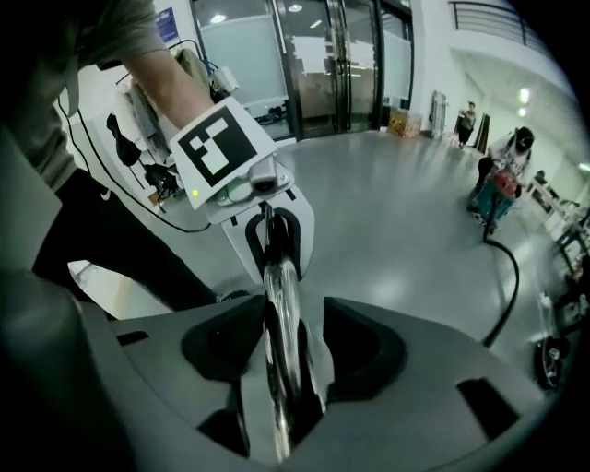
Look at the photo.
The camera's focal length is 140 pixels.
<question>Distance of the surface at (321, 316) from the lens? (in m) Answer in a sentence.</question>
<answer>I'd say 0.53 m.</answer>
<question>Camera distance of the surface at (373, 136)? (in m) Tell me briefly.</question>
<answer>1.96 m from the camera.</answer>
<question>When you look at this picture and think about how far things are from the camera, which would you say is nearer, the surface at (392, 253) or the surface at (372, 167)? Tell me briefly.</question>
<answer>Closer: the surface at (392, 253)</answer>
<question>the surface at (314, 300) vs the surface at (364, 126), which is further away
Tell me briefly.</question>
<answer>Probably the surface at (364, 126).</answer>
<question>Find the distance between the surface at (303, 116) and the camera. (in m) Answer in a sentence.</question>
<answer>It's about 1.80 m away.</answer>
